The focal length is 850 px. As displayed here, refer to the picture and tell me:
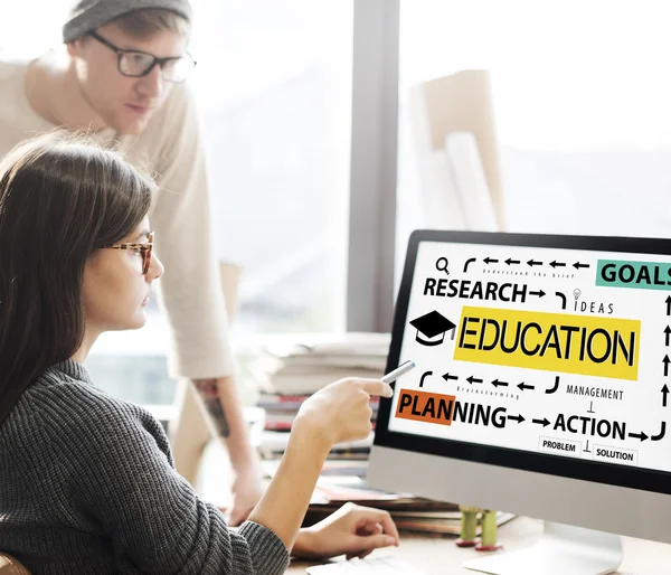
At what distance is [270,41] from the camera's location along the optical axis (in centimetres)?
209

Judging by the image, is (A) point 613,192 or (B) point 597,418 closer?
(B) point 597,418

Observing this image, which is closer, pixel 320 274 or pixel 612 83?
pixel 612 83

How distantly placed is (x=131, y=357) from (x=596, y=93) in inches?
49.9

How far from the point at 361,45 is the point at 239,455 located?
97cm

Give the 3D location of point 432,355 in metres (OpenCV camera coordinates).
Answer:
(0.14, 0.10, 1.24)

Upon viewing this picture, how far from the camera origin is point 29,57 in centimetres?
148

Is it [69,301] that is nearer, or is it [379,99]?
[69,301]

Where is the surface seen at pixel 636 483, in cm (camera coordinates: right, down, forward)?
(37, 24, 105)

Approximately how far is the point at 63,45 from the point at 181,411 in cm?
70

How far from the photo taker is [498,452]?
1.14 m

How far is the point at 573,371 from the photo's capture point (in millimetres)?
1130

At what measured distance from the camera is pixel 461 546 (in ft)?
4.20

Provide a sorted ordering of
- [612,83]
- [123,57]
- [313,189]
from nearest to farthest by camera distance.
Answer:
[123,57] < [612,83] < [313,189]

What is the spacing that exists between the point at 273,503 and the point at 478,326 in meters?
0.40

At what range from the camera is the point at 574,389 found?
1121 mm

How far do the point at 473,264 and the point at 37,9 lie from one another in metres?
1.30

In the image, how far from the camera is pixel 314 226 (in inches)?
82.5

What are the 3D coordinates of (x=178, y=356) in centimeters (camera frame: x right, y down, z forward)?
(-30, 13, 160)

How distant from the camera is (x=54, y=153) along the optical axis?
3.28 ft

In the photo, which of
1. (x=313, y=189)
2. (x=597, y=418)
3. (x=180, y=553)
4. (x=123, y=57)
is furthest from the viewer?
(x=313, y=189)

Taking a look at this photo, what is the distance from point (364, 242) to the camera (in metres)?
1.97

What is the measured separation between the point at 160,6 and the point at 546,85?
80 centimetres
